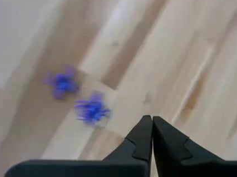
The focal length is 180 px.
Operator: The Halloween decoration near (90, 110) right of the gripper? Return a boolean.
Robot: False
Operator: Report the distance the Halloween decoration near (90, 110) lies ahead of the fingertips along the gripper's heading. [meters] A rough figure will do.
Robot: About 0.07 meters.
